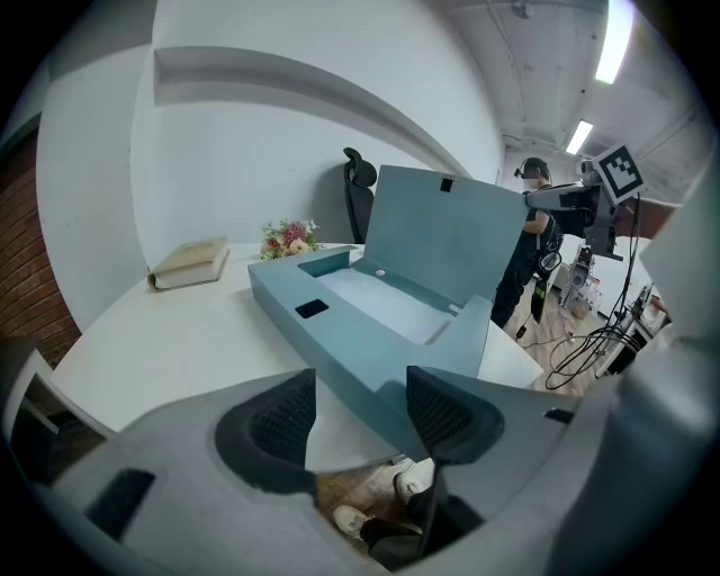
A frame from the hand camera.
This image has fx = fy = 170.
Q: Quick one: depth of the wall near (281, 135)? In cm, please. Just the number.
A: 56.3
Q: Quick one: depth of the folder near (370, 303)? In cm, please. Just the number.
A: 28.7
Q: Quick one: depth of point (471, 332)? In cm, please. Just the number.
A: 16.3
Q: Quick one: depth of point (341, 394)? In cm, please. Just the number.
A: 13.7
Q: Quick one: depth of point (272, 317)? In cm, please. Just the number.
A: 21.4
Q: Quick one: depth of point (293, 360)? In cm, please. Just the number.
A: 17.7
